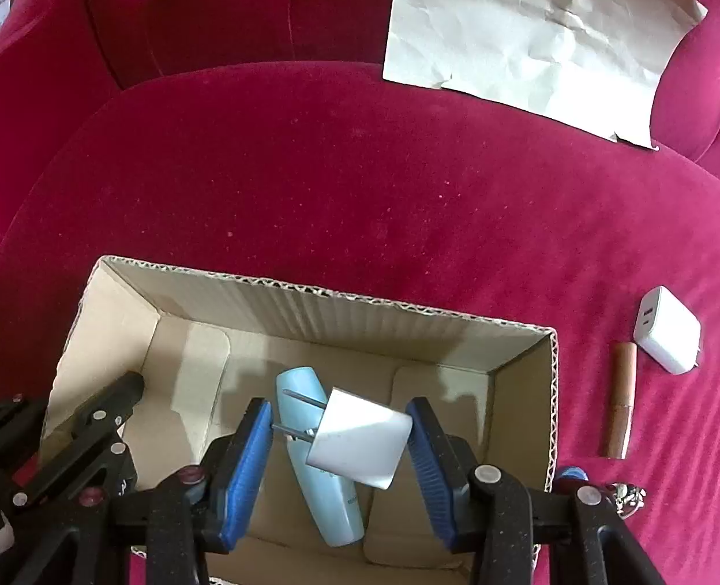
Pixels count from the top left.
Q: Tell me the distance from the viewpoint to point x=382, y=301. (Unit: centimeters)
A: Close to 12.9 centimeters.
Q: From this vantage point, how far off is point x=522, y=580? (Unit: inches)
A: Estimated at 1.6 inches.
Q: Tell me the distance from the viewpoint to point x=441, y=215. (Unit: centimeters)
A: Close to 22.5 centimeters.
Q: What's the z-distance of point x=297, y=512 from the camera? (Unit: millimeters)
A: Somewhere near 153 millimeters.
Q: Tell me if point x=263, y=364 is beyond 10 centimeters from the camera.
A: Yes
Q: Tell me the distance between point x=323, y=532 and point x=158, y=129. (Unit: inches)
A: Roughly 13.9 inches.
